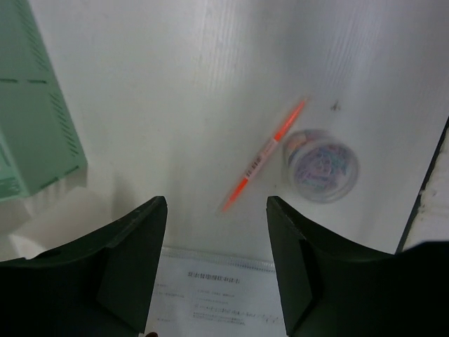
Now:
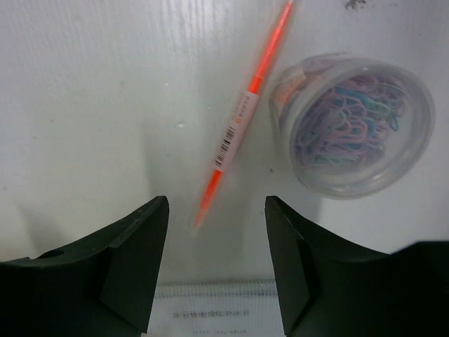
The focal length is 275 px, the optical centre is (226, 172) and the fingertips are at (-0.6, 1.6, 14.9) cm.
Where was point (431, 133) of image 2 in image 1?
[357, 179]
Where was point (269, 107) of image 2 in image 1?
[282, 149]
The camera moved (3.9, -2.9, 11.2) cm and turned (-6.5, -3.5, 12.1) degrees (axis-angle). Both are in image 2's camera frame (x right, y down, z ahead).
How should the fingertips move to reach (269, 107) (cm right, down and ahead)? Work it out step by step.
In image 1: (282, 149)
Lens distortion: small
Without the rotation = (282, 149) rotated by (6.5, 3.5, -12.1) degrees = (291, 103)
Parallax in x = 291 - 269 = 22 px
Pixels from centre = 291 - 226 = 65 px
Depth = (focal length * move right - pixels from centre * move ahead) / parallax = (275 * 3.9 - 65 * 11.2) / 22 = (1072.5 - 728) / 22 = 344.5 / 22 = 15.7 cm
Right of the camera = (x - centre x) * depth / focal length = (269 - 226) * 15.7 / 275 = 2.5 cm
Down from the camera = (y - centre y) * depth / focal length = (107 - 172) * 15.7 / 275 = -3.7 cm
From the fingertips = (right, down, depth) - fingertips = (2.5, -3.7, 15.7) - (-0.6, 1.6, 14.9) = (3.1, -5.3, 0.8) cm
Between the fingers? no
